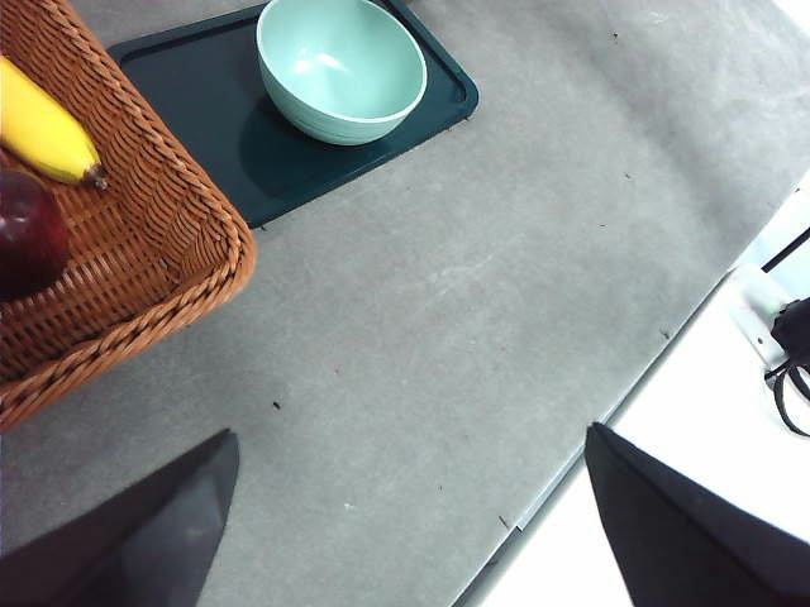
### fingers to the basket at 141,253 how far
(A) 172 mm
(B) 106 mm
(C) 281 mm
C

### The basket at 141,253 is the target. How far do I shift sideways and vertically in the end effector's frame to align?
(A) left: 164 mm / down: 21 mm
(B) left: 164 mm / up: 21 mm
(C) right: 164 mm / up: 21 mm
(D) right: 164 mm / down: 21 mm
A

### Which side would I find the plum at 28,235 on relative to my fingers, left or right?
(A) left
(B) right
A

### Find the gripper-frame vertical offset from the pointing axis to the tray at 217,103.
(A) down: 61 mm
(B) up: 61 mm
B

